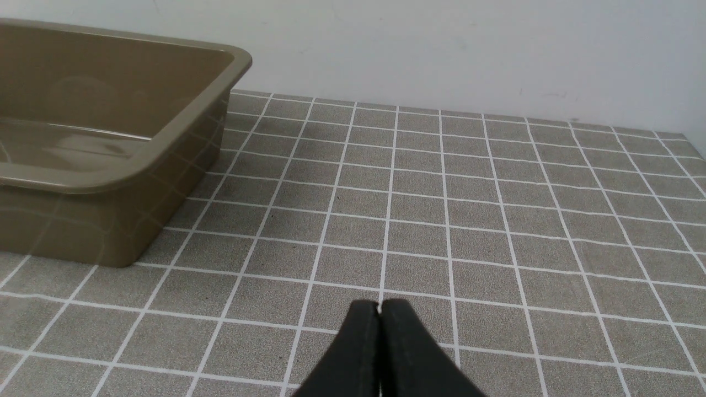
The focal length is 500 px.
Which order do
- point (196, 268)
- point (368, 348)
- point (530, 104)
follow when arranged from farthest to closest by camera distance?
point (530, 104), point (196, 268), point (368, 348)

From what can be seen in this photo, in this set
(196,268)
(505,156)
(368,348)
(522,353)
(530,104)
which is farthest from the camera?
(530,104)

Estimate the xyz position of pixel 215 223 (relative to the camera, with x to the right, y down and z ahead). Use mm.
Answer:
(-115, 12, 389)

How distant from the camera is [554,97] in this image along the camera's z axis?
1.856 feet

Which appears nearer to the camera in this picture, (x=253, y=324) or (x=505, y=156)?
(x=253, y=324)

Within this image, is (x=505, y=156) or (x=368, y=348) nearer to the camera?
(x=368, y=348)

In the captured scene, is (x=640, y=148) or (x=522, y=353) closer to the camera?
(x=522, y=353)

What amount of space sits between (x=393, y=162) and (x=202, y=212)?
0.18m

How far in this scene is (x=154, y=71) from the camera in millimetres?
452

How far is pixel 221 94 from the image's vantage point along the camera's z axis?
0.37 m

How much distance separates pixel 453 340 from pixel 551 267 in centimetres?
11.0

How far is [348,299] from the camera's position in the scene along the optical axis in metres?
0.33

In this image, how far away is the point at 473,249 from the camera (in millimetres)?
383

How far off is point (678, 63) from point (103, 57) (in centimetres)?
57.2

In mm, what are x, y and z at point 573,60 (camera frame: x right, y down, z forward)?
(225, -157, 539)

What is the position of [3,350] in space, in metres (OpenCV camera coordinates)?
(-0.204, 0.081, 0.282)

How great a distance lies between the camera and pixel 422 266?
363mm

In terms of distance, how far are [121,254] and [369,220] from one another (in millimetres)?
181

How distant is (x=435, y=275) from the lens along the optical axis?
1.170 ft

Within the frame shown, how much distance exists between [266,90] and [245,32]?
2.72 inches

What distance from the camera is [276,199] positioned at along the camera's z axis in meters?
0.42

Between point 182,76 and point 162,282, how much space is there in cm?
20.6

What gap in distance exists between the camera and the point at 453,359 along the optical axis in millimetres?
299
